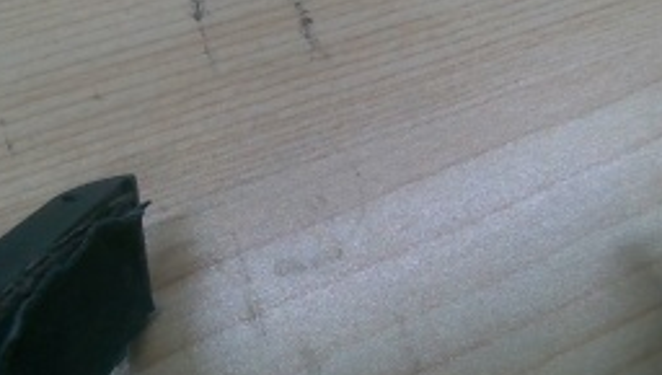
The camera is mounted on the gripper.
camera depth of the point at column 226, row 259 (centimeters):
10
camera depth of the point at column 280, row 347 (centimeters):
10
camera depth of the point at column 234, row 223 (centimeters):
10
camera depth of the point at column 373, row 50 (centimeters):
12
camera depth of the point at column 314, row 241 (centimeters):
10
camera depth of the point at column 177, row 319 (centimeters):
10
